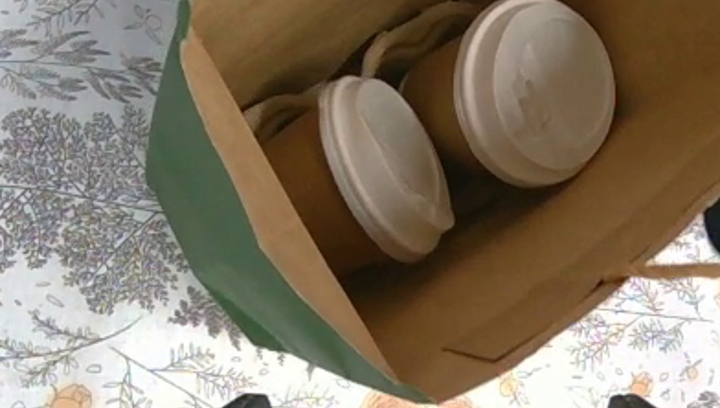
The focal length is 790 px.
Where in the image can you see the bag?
(700,19)

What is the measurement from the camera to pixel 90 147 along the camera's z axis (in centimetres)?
42.9

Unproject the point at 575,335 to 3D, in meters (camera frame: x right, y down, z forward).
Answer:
(0.144, 0.087, 0.508)

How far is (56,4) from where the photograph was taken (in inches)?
17.09

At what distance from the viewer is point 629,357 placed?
0.519m

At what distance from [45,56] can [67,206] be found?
0.250 feet

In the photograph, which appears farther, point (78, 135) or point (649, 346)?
point (649, 346)

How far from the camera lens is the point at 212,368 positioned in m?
0.432

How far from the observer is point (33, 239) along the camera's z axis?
0.414 meters

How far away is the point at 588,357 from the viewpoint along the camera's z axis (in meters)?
0.509

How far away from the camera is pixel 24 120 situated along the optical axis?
1.383 ft

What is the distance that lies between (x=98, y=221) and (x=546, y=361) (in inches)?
11.04

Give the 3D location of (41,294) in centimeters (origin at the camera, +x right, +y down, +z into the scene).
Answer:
(-15.7, 4.7, 41.2)

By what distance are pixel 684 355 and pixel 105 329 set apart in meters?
0.382

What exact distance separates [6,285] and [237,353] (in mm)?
117

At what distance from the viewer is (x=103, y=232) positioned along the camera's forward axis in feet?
1.394
